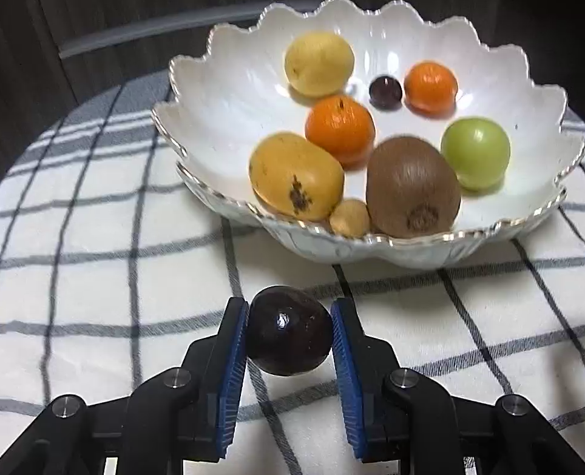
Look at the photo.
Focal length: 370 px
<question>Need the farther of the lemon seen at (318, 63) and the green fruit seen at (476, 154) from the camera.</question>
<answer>the lemon</answer>
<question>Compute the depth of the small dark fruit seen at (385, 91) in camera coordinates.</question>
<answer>27.8 centimeters</answer>
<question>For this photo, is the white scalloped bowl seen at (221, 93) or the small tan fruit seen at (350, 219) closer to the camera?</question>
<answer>the small tan fruit</answer>
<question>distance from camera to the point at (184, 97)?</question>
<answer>23.5 centimeters</answer>
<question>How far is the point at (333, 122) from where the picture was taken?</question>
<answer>23.0 centimeters</answer>
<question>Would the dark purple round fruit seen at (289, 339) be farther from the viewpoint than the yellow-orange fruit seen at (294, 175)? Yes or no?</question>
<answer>no</answer>
